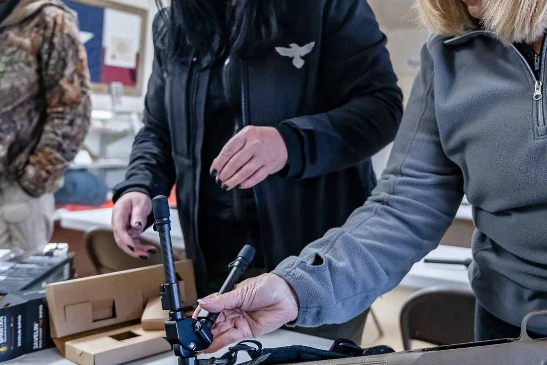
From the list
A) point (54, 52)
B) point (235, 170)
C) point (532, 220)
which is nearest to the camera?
point (532, 220)

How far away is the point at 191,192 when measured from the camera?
4.47ft

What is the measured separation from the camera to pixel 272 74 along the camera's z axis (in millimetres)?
1269

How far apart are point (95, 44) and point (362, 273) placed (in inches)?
170

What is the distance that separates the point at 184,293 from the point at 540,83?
0.77m

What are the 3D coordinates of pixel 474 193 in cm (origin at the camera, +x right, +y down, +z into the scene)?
(31, 2, 94)

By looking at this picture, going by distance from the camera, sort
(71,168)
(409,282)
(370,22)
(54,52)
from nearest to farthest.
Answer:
(370,22)
(409,282)
(54,52)
(71,168)

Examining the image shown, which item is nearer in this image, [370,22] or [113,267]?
[370,22]

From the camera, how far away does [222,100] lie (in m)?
1.32

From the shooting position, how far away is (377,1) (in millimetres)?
2373

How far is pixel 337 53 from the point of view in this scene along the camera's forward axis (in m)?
1.28

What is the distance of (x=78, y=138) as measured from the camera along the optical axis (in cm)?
236

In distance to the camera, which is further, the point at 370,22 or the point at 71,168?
the point at 71,168

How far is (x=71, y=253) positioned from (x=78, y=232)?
153 cm

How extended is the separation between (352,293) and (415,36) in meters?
1.28

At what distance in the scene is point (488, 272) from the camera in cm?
98

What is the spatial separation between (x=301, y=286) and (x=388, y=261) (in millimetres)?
166

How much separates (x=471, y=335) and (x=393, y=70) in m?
0.83

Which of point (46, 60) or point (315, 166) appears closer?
point (315, 166)

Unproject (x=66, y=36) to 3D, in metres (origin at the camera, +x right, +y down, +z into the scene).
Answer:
(-0.76, -0.54, 2.32)

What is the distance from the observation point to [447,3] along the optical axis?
0.95m

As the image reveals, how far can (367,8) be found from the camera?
51.0 inches

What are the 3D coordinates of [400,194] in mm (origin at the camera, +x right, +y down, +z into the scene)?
(207, 19, 992)
